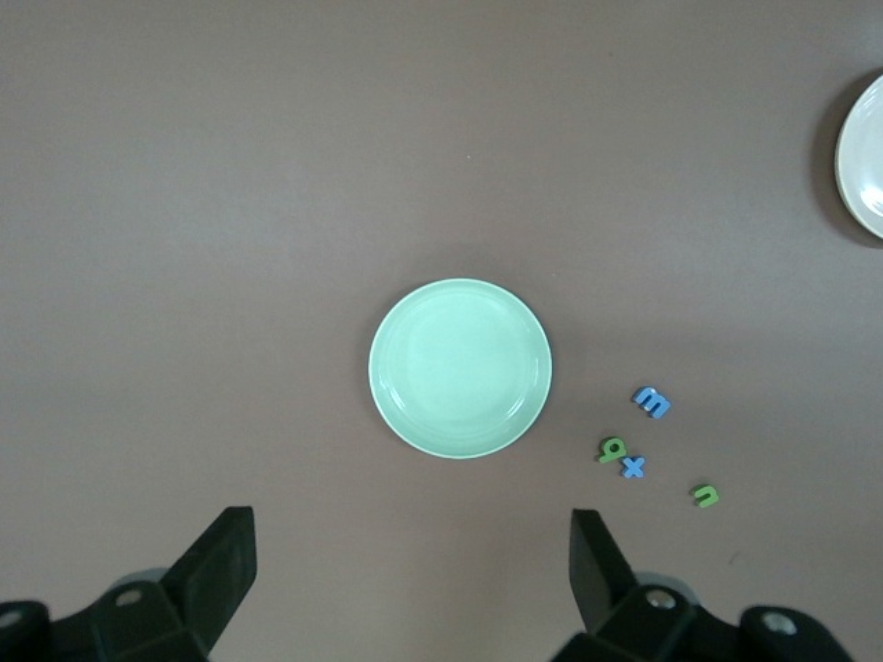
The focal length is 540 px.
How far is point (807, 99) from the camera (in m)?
0.582
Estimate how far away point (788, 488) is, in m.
0.634
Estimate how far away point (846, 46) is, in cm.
57.6
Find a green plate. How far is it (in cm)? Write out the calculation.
Location: (461, 357)
Endpoints: (369, 368), (551, 368)
Span in pixels = 551 − 369 = 182 px
Real span ≈ 19.9 cm
Distance = focal length × real span / span in pixels = 540 × 19.9 / 182 = 59.0 cm
